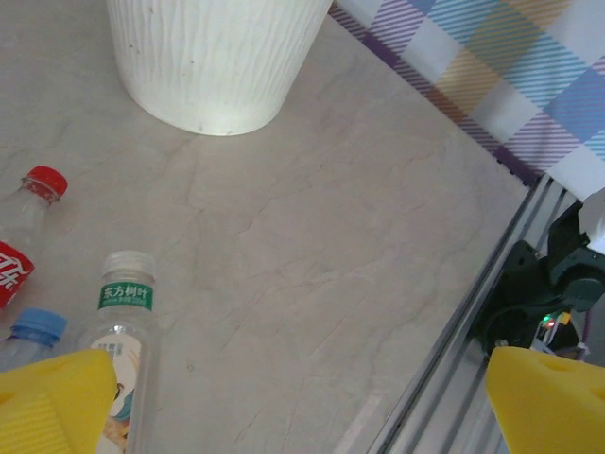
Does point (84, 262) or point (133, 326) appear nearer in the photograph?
point (133, 326)

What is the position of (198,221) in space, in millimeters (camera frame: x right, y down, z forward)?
(-104, -7, 390)

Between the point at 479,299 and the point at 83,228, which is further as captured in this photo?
the point at 479,299

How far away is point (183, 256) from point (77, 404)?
294 millimetres

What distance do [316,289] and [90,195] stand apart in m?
0.247

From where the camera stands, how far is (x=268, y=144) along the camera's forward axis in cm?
48.0

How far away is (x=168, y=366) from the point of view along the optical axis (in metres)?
0.312

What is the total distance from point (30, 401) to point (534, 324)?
519 mm

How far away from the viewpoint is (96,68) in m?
0.449

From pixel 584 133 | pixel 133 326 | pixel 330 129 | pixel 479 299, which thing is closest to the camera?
pixel 133 326

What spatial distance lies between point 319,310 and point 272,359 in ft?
0.236

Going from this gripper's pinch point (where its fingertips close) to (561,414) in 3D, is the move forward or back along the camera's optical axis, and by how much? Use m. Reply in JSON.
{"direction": "back", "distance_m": 0.024}

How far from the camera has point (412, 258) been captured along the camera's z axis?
464 mm

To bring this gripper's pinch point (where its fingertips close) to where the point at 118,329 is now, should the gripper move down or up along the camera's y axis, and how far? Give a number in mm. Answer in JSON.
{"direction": "down", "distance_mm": 39}

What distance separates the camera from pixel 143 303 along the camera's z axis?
0.289m

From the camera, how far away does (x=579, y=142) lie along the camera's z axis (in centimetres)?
62.1

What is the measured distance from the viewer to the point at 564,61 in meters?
0.579

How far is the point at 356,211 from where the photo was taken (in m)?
0.472

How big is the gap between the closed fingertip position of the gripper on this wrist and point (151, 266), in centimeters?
25.2

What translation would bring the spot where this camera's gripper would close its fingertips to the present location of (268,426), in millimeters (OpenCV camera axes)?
(-25, 133, 222)

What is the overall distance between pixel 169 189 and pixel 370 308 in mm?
253

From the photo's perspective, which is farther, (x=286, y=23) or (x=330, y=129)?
(x=330, y=129)

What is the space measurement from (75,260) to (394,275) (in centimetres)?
33.5

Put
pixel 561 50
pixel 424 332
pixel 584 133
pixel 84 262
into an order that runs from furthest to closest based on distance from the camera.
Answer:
1. pixel 584 133
2. pixel 561 50
3. pixel 424 332
4. pixel 84 262

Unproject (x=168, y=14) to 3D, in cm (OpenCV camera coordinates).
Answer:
(-11.1, -18.5, 31.8)

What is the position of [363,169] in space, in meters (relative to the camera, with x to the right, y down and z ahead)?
(0.092, -0.081, 0.515)

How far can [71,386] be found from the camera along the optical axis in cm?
7.7
